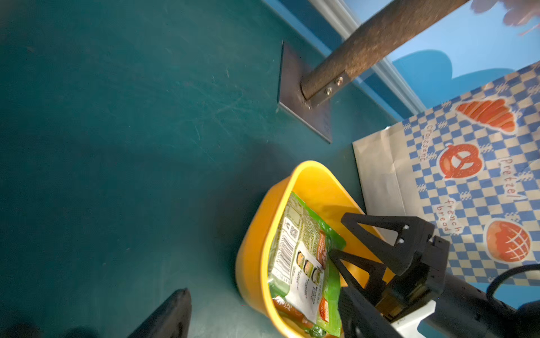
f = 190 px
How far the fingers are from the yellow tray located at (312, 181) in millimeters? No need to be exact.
About 143 mm.

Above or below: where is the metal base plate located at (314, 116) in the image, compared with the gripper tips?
In the image, the metal base plate located at (314, 116) is above the gripper tips.

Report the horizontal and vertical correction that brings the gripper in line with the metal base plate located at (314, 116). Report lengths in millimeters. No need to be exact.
The move is 84 mm right and 31 mm up.

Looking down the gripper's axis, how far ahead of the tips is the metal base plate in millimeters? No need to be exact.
Something like 286 mm.

